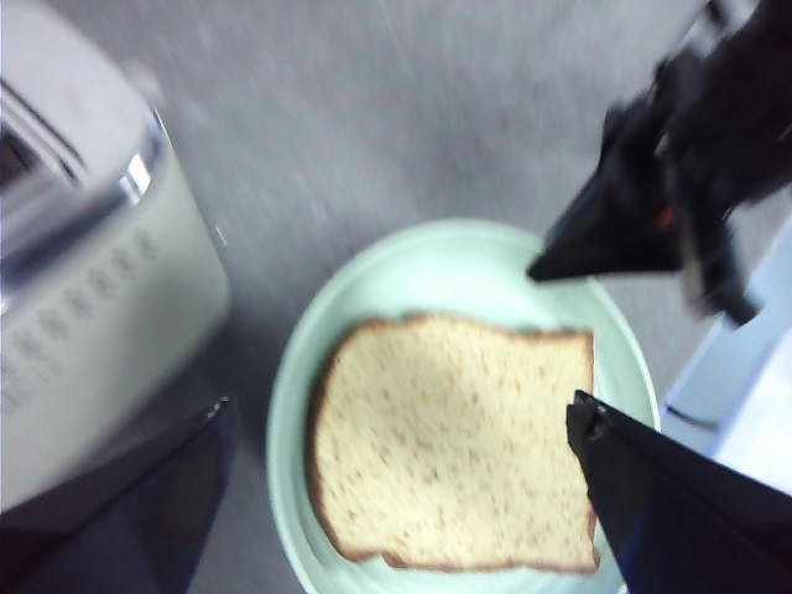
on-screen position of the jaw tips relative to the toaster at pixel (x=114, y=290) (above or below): Below.
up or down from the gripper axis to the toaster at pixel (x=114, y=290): Down.
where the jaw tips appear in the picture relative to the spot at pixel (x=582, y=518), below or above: Above.
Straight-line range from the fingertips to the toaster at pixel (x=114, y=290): 202 millimeters.
